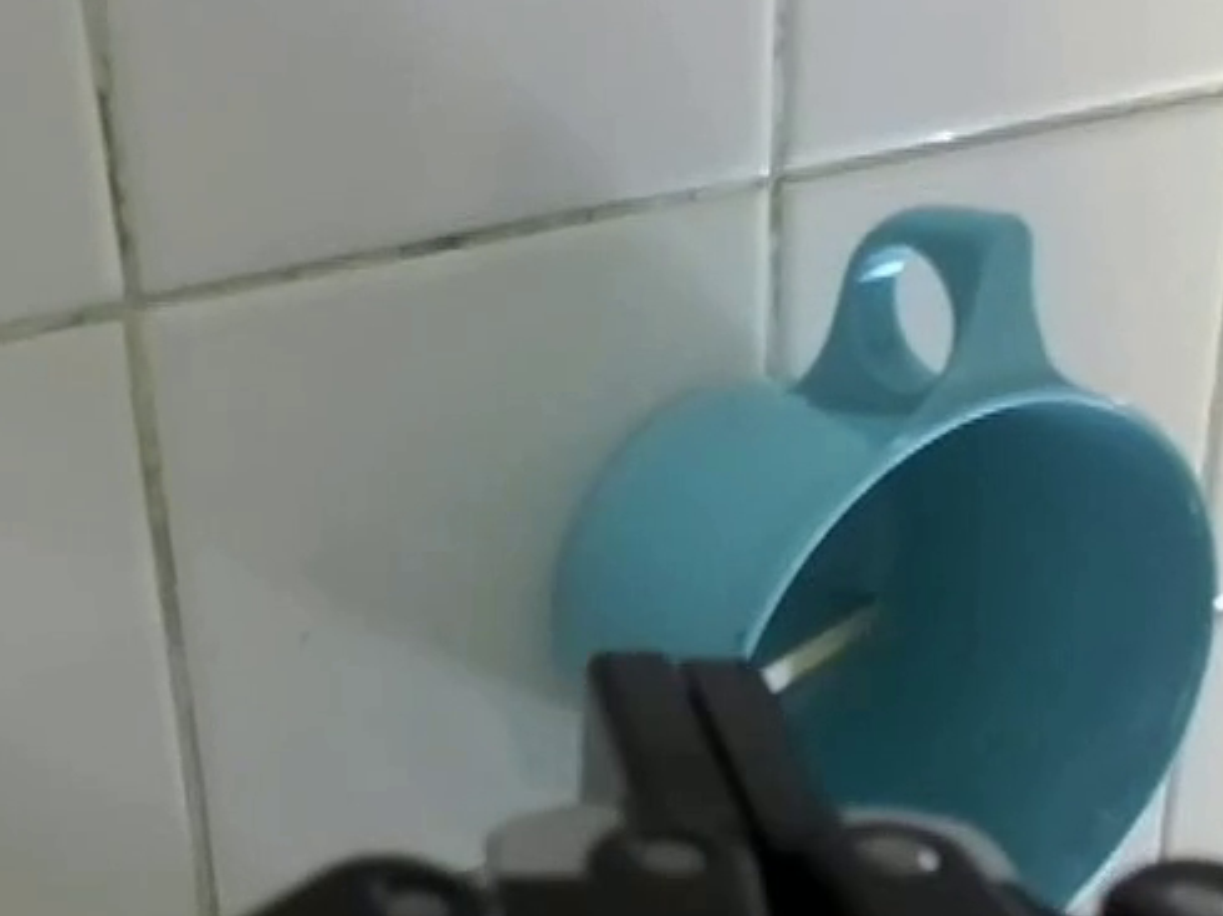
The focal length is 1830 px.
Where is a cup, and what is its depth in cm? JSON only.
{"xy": [667, 510], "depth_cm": 28.2}
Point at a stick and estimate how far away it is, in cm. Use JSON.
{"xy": [819, 645], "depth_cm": 32.4}
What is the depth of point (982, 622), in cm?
30.2
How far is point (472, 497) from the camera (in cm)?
29.2
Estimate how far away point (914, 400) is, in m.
0.259
